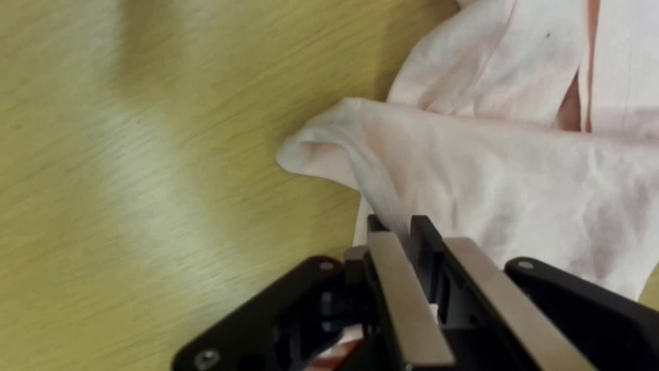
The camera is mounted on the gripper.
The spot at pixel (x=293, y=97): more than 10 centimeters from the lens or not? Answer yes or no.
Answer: Yes
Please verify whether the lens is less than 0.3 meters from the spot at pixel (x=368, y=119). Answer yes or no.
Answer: Yes
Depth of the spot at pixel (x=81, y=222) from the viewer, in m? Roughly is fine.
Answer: 0.21
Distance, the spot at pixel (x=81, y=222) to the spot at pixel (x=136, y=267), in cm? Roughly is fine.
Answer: 4
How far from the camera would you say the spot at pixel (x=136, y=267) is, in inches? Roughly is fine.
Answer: 9
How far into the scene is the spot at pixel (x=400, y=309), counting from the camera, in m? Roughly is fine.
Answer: 0.09
